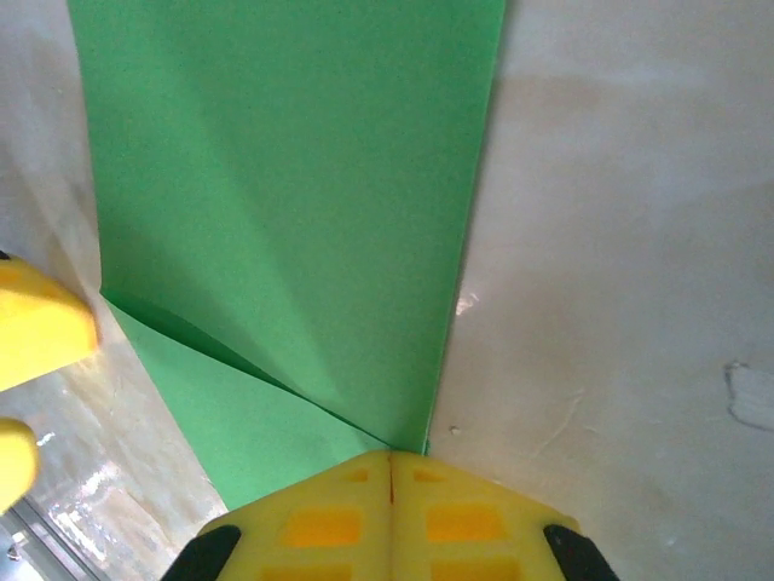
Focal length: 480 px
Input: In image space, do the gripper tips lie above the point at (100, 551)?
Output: Yes.
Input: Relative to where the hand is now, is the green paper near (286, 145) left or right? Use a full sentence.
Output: Measured against the claw, the green paper near (286, 145) lies left.
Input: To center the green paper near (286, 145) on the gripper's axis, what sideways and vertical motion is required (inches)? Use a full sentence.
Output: Aligning the claw with the green paper near (286, 145) in the gripper's own frame takes 0.7 in to the left and 2.4 in up.
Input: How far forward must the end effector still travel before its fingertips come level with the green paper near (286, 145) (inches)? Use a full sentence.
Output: In the gripper's forward direction, the gap from the tips to the green paper near (286, 145) measures 0.6 in.
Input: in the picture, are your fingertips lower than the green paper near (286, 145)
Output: Yes.
